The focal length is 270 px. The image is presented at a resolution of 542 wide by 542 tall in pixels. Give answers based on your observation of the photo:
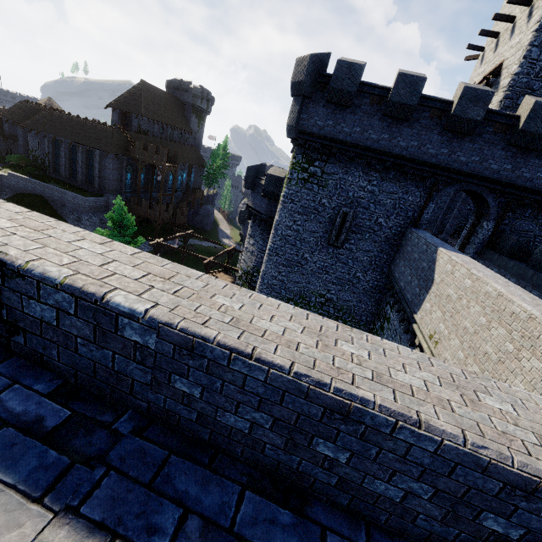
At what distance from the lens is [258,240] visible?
914 inches

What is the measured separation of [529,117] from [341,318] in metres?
13.7

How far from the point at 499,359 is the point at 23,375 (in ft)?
24.6

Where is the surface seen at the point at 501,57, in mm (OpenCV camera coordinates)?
(15727, -14573, 18469)

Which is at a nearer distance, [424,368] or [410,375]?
[410,375]

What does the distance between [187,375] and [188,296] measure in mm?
649

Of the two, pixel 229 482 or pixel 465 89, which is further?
pixel 465 89

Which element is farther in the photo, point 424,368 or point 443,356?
point 443,356

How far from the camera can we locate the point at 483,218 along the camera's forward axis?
15.0 m

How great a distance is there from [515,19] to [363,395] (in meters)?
29.2

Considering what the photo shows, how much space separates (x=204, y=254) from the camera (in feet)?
156

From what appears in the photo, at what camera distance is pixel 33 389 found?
233 centimetres

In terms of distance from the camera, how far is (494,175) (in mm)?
13539

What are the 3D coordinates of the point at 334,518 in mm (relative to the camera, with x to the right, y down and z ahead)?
(468, 1839, 2012)

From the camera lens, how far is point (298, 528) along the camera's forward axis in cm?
189

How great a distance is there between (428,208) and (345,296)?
7.01m

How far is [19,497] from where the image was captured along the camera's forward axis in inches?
65.7

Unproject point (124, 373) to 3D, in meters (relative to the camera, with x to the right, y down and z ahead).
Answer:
(-1.21, 0.84, 2.24)

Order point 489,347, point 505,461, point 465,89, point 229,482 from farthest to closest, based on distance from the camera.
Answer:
point 465,89 → point 489,347 → point 229,482 → point 505,461

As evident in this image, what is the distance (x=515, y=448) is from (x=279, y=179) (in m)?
19.9

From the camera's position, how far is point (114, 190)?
4044 cm

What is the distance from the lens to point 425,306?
9609 millimetres

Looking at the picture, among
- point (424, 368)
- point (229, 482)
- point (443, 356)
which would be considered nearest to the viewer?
point (229, 482)
